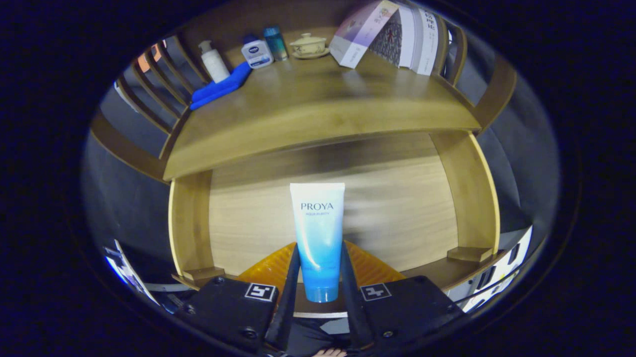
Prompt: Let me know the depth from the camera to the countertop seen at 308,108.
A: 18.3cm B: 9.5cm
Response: A

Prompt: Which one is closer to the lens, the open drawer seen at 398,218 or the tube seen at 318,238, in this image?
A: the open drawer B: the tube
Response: B

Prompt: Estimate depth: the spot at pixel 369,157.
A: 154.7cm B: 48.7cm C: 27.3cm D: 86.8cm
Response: C

